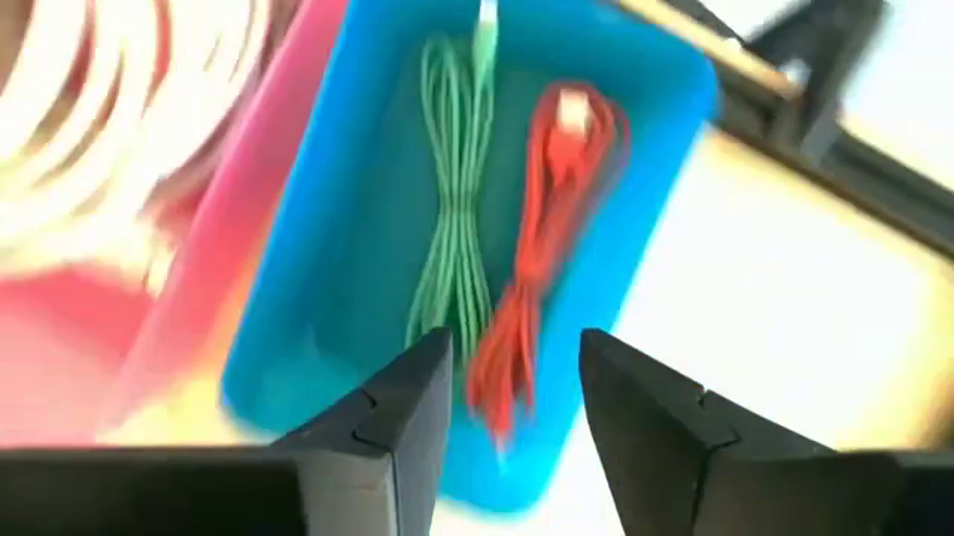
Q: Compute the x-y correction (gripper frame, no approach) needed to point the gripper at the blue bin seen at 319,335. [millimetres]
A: 83 to the left, 55 down
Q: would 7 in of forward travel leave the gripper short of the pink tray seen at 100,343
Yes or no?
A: No
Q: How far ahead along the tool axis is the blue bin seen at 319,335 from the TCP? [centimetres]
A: 10
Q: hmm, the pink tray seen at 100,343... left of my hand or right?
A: left
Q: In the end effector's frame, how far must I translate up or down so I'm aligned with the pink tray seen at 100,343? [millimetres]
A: 64 down
